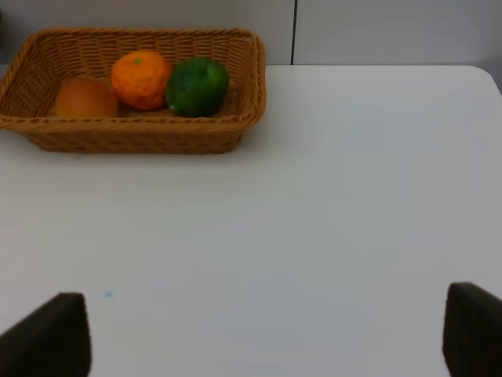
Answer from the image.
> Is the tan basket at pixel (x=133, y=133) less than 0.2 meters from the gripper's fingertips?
No.
